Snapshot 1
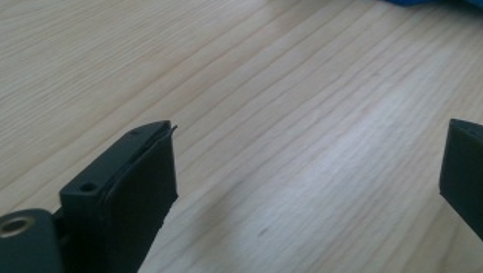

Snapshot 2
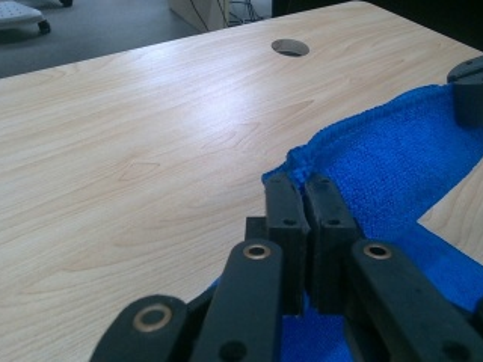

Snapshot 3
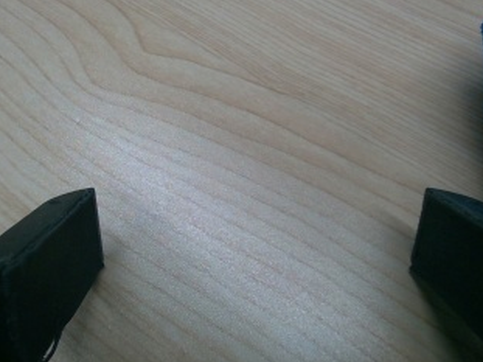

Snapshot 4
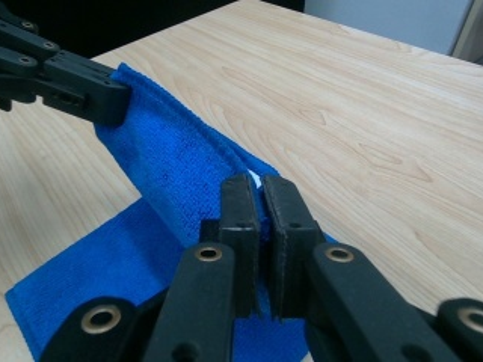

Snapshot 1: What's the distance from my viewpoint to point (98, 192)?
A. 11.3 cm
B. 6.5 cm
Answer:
B.
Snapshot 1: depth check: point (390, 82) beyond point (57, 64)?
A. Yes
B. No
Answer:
B.
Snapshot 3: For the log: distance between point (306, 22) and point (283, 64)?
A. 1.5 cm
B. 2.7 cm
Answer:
B.
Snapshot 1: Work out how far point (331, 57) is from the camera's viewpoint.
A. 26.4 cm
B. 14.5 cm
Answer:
B.
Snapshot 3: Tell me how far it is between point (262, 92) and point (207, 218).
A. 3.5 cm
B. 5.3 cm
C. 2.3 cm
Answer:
B.
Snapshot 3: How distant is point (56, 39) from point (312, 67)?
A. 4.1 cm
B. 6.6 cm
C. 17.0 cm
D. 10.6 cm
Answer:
D.
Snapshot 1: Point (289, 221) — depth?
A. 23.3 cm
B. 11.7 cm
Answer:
B.
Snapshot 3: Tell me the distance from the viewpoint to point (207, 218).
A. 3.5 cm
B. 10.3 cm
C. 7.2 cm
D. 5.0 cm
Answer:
B.
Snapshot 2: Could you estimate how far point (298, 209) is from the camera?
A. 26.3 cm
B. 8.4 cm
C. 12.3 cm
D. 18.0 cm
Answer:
B.
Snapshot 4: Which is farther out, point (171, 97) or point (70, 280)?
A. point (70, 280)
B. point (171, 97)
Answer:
A.
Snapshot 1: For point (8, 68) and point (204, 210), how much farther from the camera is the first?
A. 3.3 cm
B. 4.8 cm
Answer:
B.
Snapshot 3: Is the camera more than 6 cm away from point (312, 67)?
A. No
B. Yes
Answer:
B.
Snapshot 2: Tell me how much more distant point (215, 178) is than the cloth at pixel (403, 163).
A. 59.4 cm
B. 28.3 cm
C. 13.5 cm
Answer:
C.
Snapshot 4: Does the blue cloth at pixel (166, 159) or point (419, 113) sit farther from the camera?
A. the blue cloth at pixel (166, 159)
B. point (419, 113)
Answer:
B.
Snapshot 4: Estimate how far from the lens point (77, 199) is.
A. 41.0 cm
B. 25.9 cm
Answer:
B.
